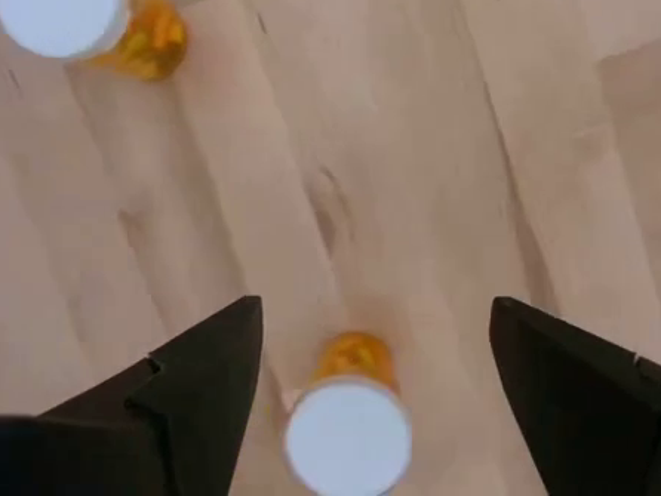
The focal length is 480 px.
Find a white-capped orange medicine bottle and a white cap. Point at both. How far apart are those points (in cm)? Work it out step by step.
White-capped orange medicine bottle: at (79, 9), depth ~ 14.6 cm
White cap: at (349, 424), depth ~ 14.7 cm
Difference in the image plane ~ 15.2 cm
Depth difference = 14.7 - 14.6 = 0.1 cm
Total distance = sqrt(difference in the image plane**2 + depth difference**2) = sqrt(15.2**2 + 0.1**2) = 15.2 cm
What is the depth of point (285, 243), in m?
0.22
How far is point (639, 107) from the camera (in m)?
0.20
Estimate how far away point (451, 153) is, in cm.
20.7
